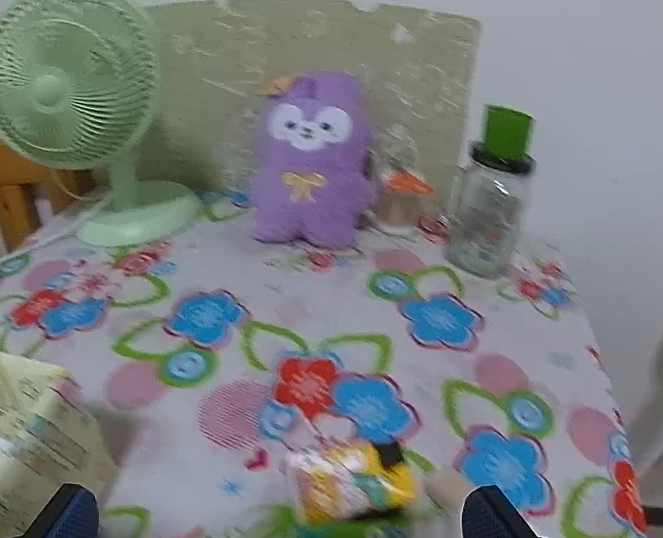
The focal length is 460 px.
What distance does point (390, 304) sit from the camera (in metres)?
0.446

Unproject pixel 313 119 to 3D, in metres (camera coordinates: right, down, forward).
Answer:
(-0.017, -0.174, 0.514)

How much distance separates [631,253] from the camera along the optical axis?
0.597m

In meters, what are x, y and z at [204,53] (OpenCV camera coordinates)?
(-0.160, -0.300, 0.563)

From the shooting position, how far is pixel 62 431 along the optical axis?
0.653ft

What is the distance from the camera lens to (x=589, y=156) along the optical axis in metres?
0.547

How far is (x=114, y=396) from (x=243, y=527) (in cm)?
15.2

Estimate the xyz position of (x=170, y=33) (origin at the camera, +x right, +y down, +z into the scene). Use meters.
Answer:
(-0.205, -0.336, 0.551)

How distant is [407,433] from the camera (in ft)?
1.024

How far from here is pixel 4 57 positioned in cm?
35.2

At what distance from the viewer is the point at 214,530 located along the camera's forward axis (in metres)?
0.235

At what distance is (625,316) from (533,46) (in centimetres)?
43.9

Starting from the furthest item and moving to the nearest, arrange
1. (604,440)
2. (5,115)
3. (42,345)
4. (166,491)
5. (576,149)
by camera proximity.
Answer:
(576,149) → (5,115) → (42,345) → (604,440) → (166,491)

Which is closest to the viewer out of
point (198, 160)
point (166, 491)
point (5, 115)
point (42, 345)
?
point (166, 491)

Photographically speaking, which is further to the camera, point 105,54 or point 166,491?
point 105,54

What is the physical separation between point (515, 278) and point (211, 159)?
0.439 meters

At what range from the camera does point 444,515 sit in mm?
235

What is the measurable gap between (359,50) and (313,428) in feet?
1.494

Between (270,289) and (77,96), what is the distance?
0.276m

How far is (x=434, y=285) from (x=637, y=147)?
373mm

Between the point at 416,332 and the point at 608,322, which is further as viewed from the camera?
the point at 608,322

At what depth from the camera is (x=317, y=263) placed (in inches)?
19.72
